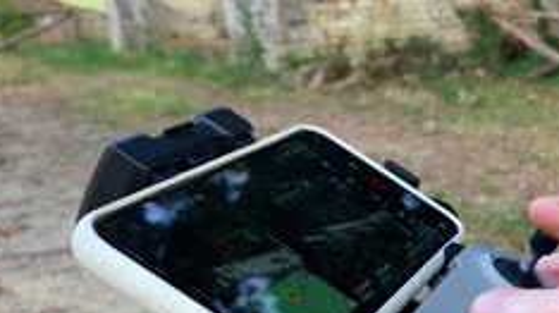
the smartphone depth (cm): 61
